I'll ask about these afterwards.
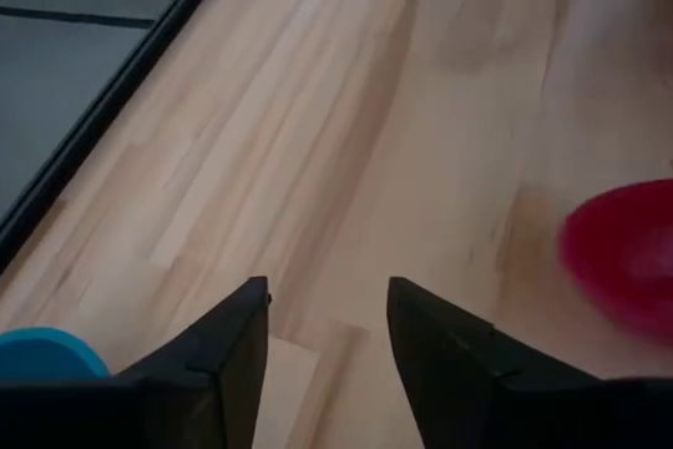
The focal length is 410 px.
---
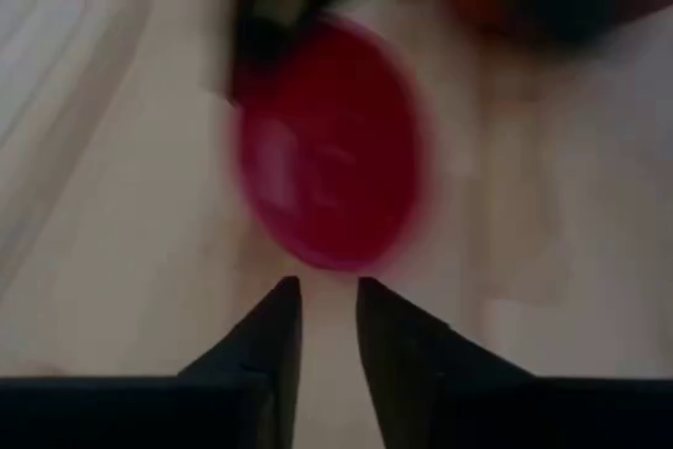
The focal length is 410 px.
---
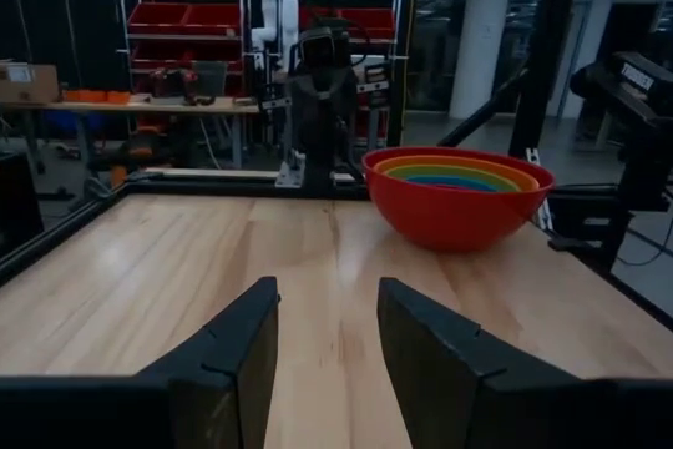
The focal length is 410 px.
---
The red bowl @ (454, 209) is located 427 mm from the end effector's fingertips.
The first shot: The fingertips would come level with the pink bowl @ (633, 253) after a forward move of 123 mm.
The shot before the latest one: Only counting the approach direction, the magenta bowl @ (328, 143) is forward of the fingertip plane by 82 mm.
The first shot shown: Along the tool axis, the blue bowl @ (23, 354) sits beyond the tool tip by 113 mm.
